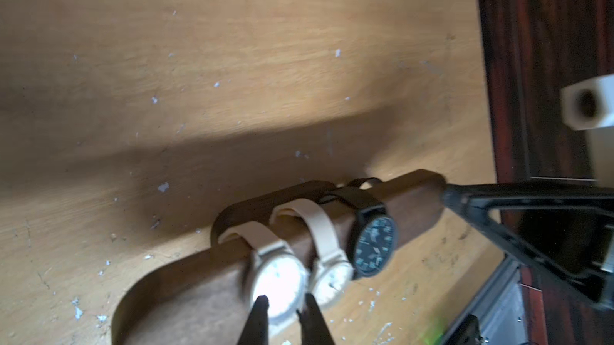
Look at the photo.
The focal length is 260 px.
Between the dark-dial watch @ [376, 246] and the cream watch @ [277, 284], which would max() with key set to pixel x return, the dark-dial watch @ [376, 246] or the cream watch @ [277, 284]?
the dark-dial watch
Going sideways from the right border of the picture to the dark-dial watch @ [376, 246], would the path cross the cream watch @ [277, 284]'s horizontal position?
no
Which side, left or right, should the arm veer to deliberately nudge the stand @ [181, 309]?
left
